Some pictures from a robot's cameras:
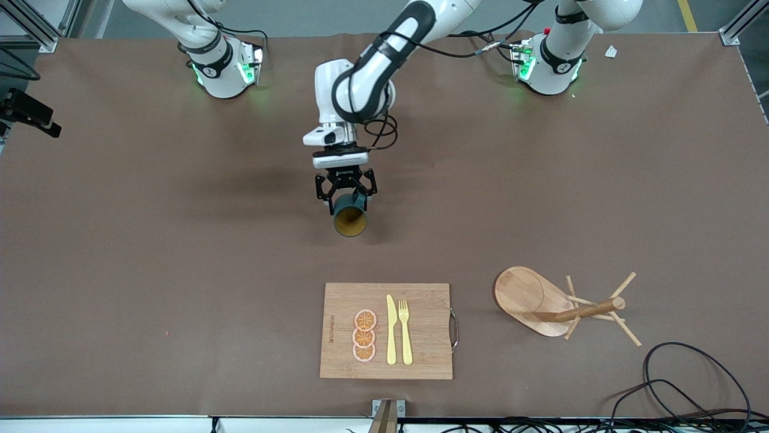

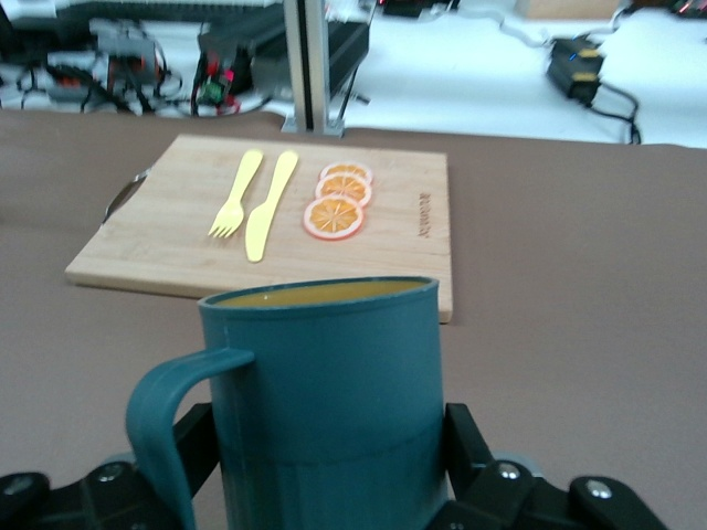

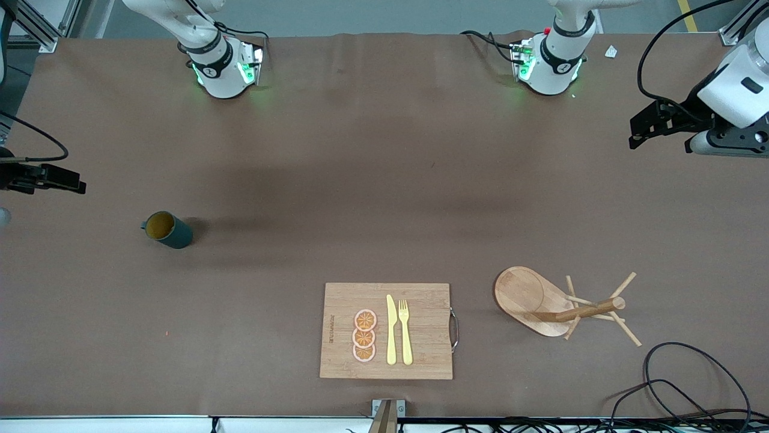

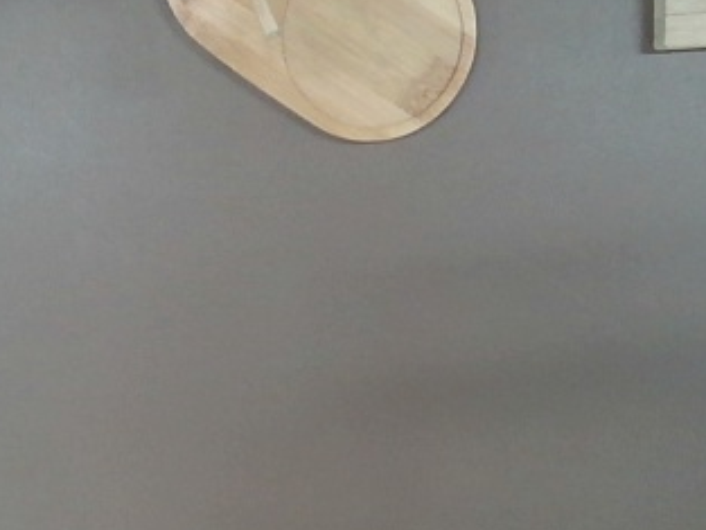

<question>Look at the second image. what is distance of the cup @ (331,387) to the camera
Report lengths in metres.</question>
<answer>about 0.108 m</answer>
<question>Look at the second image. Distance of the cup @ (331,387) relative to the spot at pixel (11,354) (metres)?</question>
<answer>about 0.332 m</answer>
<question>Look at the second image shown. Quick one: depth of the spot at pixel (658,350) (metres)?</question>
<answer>about 0.325 m</answer>
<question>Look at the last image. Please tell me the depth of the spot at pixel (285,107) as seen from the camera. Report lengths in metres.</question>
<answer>about 0.599 m</answer>
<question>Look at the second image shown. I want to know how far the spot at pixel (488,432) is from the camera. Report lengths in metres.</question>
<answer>about 0.279 m</answer>
